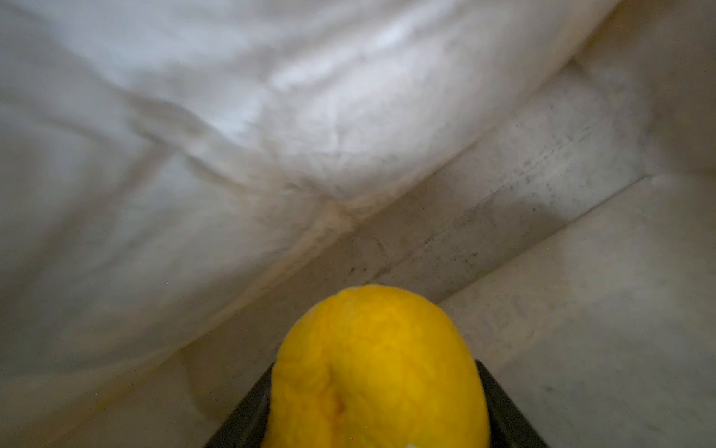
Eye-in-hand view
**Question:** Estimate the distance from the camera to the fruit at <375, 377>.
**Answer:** Around 0.069 meters

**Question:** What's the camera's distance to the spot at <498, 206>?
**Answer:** Around 0.150 meters

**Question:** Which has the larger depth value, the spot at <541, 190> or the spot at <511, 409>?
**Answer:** The spot at <541, 190>

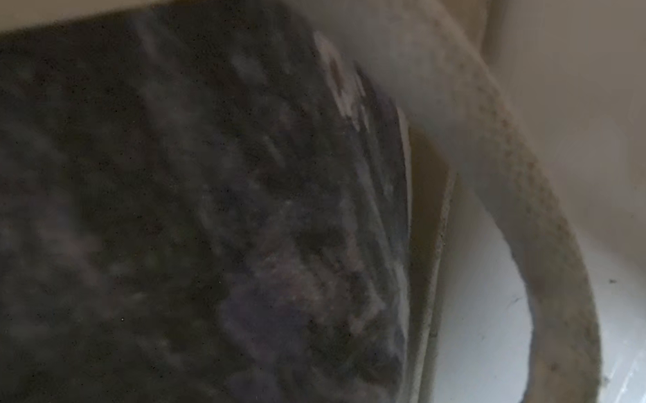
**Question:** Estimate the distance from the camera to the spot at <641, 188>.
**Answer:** Around 0.105 meters

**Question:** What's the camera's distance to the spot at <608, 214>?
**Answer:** Around 0.114 meters

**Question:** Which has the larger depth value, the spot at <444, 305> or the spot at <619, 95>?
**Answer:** The spot at <444, 305>

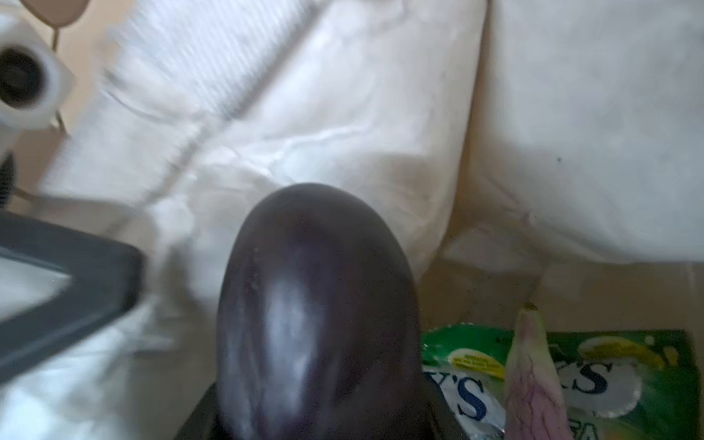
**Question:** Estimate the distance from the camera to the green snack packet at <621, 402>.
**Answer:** Around 0.180 meters

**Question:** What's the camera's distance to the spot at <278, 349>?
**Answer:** Around 0.064 meters

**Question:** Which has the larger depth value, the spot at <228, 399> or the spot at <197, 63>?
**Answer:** The spot at <197, 63>

